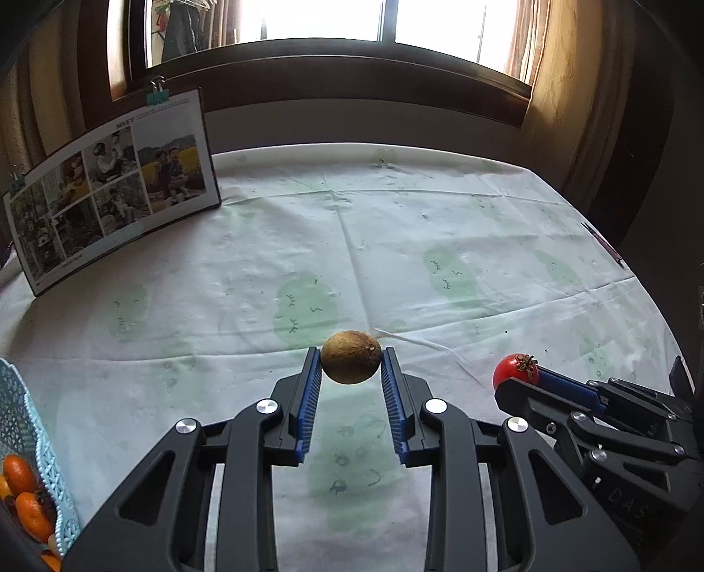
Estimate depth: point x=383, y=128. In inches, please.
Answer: Approximately 23.3 in
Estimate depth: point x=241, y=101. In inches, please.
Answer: Approximately 19.0 in
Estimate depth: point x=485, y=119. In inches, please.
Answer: Approximately 23.6 in
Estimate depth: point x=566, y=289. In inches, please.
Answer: Approximately 8.6 in
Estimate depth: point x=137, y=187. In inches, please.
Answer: Approximately 8.2 in
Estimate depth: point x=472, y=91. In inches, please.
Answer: Approximately 21.3 in
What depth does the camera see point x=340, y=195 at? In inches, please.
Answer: Approximately 11.5 in
